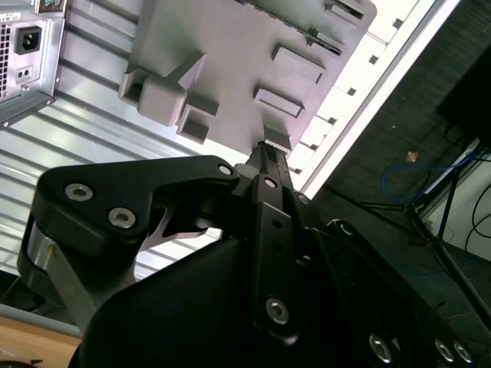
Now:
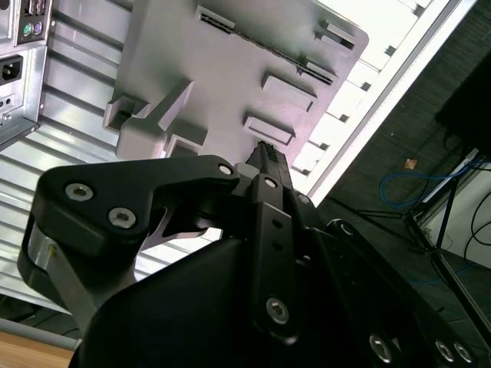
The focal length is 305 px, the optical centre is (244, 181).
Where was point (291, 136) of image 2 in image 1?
[300, 108]
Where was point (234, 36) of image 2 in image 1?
[248, 6]
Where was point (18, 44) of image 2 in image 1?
[40, 12]
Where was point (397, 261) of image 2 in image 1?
[398, 255]
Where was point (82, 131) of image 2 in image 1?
[96, 106]
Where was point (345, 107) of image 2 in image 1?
[353, 81]
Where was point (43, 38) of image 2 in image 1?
[61, 10]
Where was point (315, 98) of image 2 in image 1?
[324, 70]
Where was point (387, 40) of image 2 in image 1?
[394, 14]
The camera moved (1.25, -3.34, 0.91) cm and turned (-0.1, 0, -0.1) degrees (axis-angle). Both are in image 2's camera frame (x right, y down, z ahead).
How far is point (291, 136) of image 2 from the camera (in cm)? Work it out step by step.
Match in image 1: (300, 108)
Lens distortion: small
Corrected for the turn = (300, 108) rotated by (0.1, 0, 0.1) degrees = (300, 108)
Shift in y = 108 − 136 = -28 px
Pixels from centre = 108 − 181 = -73 px
Depth = (focal length × move down − pixels from centre × move ahead) / shift = (305 × (-3.34) − (-73) × 0.91) / (-28) = (-1018.7 − (-66.43)) / (-28) = -952.27 / (-28) = 34.0 cm
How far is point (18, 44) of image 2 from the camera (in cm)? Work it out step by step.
Match in image 1: (40, 12)
Lens distortion: small
Corrected for the turn = (40, 12) rotated by (0.1, 0, 0.1) degrees = (40, 11)
Shift in y = 11 − 44 = -33 px
Pixels from centre = 11 − 181 = -170 px
Depth = (focal length × move down − pixels from centre × move ahead) / shift = (305 × (-3.34) − (-170) × 0.91) / (-33) = (-1018.7 − (-154.7)) / (-33) = -864 / (-33) = 26.2 cm
